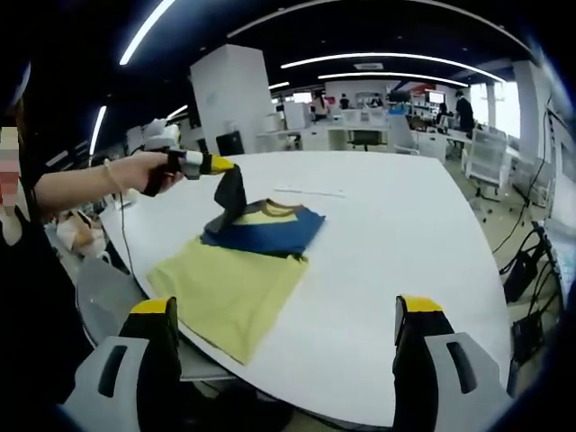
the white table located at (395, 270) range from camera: 31 cm
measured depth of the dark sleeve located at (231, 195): 36 cm
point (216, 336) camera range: 26 cm
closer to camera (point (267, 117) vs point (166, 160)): Point (166, 160)
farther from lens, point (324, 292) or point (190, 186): Point (190, 186)
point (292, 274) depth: 36 cm
